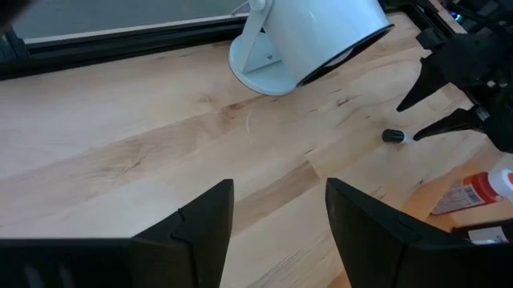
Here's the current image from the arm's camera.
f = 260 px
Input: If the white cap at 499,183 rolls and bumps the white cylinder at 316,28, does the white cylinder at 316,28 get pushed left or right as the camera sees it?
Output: left
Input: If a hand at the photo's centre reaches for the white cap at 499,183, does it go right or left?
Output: right
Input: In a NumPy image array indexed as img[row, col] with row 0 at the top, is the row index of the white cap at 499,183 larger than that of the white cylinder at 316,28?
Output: yes
